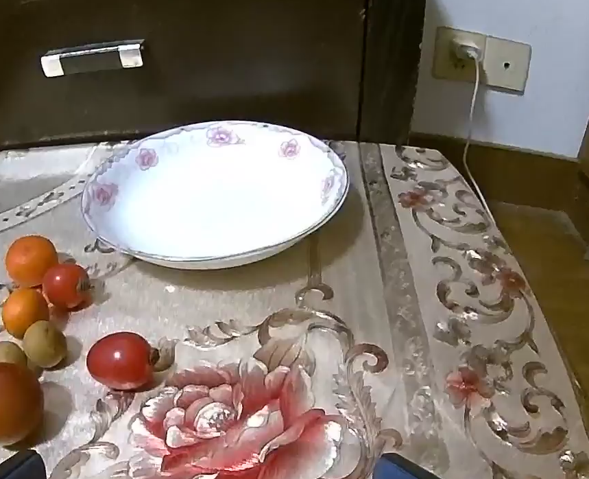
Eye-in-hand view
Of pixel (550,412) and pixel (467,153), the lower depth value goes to pixel (550,412).
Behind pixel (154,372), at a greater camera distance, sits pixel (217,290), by 0.053 m.
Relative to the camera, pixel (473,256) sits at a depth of 0.335 m.
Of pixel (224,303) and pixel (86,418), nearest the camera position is pixel (86,418).
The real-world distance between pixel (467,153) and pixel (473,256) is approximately 0.603 m.
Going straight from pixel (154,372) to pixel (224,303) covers 0.063 m.
